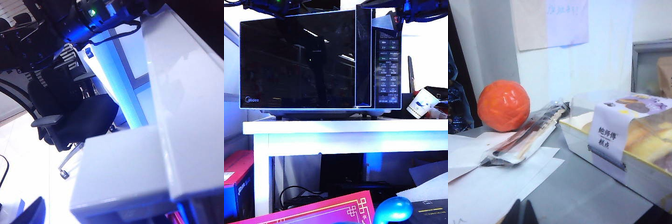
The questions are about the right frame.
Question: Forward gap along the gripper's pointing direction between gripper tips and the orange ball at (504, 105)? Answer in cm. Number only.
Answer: 19.8

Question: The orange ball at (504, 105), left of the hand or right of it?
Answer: left

